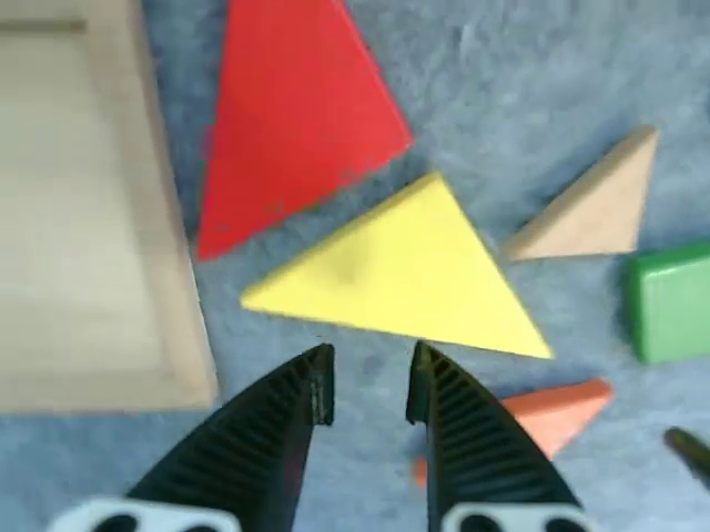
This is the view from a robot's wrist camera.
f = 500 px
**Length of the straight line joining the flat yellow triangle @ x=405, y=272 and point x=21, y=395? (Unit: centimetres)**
about 13.2 centimetres

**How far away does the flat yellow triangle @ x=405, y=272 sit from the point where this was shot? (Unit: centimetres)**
about 14.2 centimetres

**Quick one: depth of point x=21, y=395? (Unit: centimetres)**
about 16.4 centimetres

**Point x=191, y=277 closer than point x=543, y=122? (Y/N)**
N

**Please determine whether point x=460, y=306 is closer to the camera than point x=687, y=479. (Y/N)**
Y

